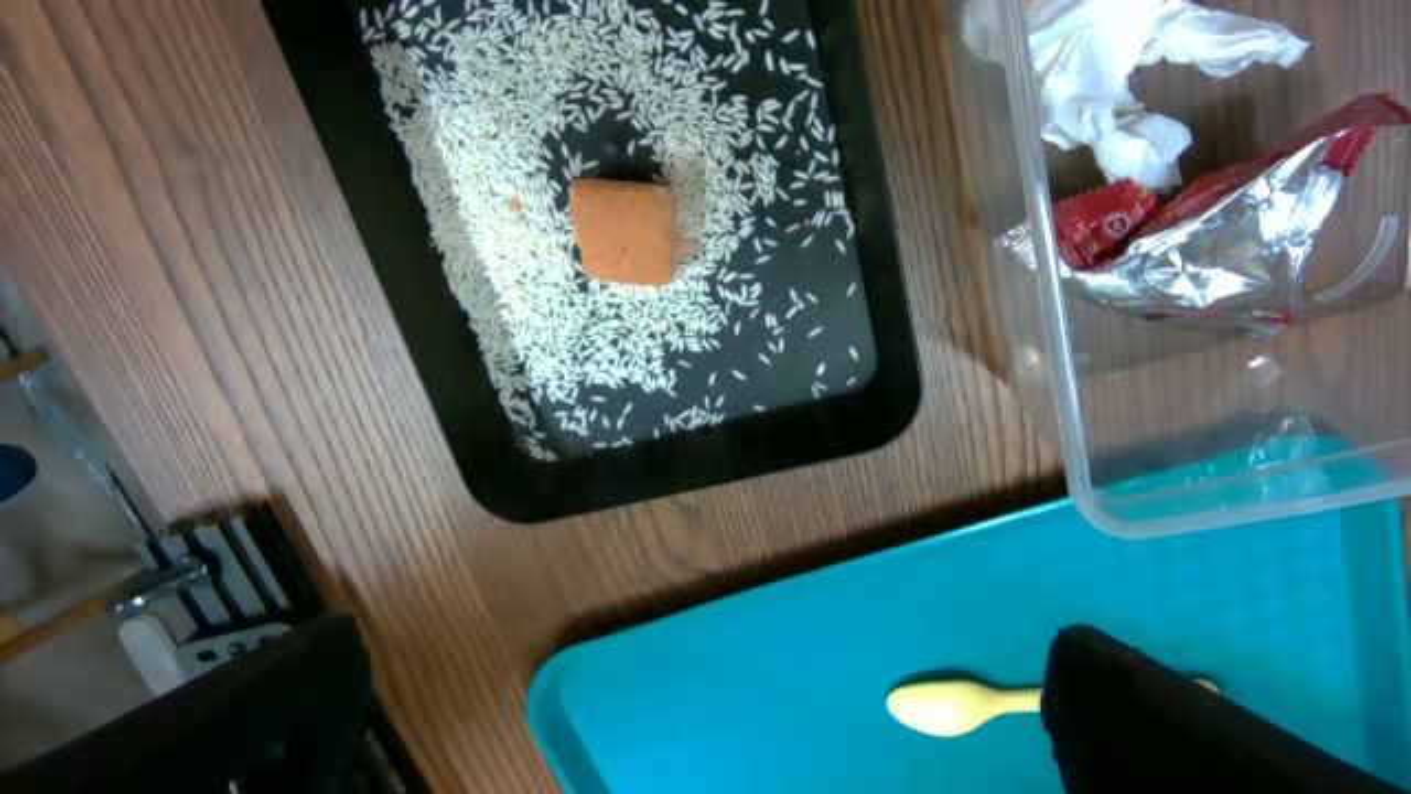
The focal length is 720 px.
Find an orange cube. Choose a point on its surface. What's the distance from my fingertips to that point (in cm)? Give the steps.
Where the fingertips would meet: at (700, 652), depth ≈ 9.5 cm
Orange cube: at (625, 210), depth ≈ 26.4 cm
Forward = object depth − fingertip depth = 26.4 − 9.5 = 16.9 cm
Right of the fingertips ≈ -3.0 cm
Down from the fingertips ≈ -10.3 cm
Total distance = √(forward² + right² + down²) = √(16.9² + (-3.0)² + (-10.3)²) = 20.0 cm
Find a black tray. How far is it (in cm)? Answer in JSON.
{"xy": [525, 488], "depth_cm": 31.6}
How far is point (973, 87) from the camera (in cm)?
26.5
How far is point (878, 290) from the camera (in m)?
0.29
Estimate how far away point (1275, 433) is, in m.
0.31
